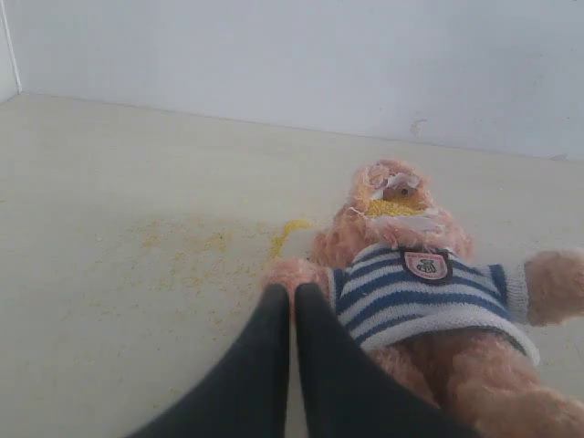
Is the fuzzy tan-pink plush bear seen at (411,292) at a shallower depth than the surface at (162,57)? yes
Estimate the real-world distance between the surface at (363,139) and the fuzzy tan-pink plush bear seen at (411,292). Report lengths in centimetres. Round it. 44 centimetres
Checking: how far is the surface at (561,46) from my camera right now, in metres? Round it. 0.59 metres
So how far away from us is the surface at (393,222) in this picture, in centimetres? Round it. 34 centimetres
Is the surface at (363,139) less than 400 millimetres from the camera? no
